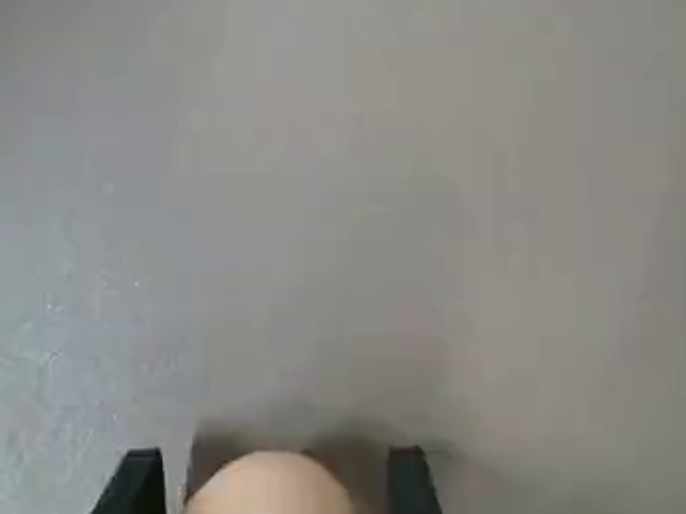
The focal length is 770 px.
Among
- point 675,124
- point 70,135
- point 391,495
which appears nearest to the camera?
point 391,495

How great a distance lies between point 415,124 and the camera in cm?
16.7

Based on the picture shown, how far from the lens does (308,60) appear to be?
17.2 cm

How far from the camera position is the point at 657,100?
6.30 inches

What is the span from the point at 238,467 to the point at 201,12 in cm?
10.3

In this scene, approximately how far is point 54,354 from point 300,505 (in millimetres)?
74

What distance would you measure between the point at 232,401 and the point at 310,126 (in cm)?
6.3

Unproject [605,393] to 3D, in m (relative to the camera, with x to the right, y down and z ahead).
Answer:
(0.053, 0.027, 0.157)

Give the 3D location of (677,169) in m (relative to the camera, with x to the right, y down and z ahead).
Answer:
(0.069, -0.018, 0.158)

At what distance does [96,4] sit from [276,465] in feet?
0.383

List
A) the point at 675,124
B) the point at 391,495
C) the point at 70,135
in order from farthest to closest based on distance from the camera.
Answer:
the point at 70,135 > the point at 675,124 > the point at 391,495

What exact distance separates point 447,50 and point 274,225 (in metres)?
0.054

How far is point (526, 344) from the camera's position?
0.160 meters

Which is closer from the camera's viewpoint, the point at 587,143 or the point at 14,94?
the point at 587,143

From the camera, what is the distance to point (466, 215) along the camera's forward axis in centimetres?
16.4

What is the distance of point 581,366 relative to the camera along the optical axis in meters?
0.159

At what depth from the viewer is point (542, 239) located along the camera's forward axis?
0.530ft

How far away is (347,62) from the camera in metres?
0.171

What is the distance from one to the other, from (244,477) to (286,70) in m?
0.088

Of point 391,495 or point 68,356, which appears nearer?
point 391,495

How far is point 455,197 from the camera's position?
165 millimetres

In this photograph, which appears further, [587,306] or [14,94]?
[14,94]

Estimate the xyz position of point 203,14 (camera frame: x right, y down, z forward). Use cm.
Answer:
(-3.3, -5.7, 17.7)
